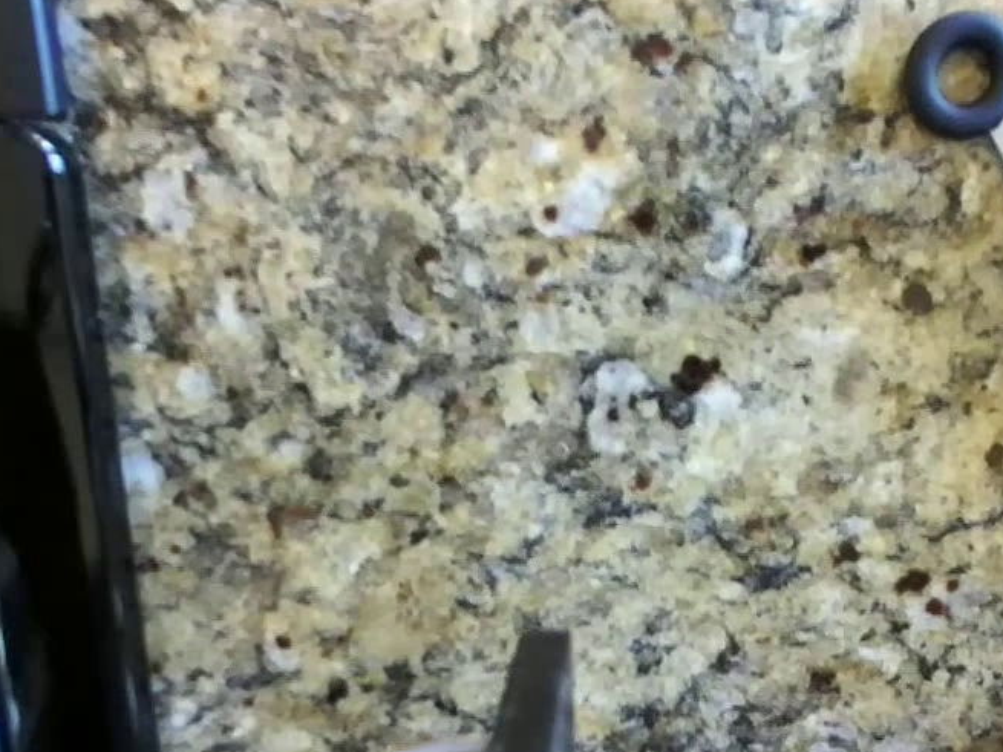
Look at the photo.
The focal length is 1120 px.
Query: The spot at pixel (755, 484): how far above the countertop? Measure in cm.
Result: 0.0 cm.
